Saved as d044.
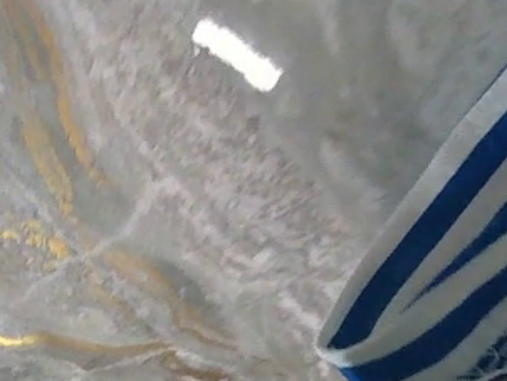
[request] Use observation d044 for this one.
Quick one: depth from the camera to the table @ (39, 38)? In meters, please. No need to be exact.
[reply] 0.12 meters
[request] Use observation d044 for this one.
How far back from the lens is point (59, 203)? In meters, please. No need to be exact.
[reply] 0.14 meters
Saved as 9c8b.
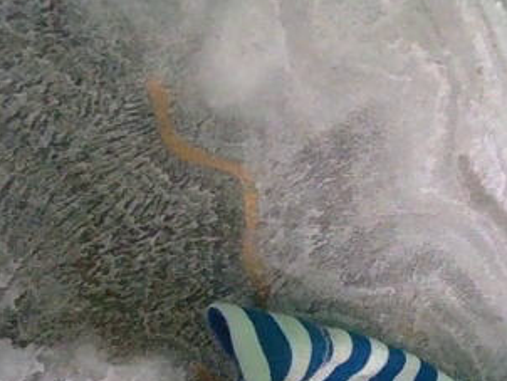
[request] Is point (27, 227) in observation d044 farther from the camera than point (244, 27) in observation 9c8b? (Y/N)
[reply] Y
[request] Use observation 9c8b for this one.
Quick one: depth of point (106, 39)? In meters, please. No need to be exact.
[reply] 0.09 meters
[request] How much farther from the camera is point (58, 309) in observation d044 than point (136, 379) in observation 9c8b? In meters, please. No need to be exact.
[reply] 0.05 meters
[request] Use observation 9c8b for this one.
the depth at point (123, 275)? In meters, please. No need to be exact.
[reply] 0.10 meters
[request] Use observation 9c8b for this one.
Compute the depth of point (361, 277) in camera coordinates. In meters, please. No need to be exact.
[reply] 0.11 meters
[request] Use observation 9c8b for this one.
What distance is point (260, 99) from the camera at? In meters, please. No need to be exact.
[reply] 0.09 meters
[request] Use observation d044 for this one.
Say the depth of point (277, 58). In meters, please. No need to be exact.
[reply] 0.11 meters
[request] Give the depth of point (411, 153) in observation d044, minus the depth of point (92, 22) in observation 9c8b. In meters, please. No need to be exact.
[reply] 0.03 meters
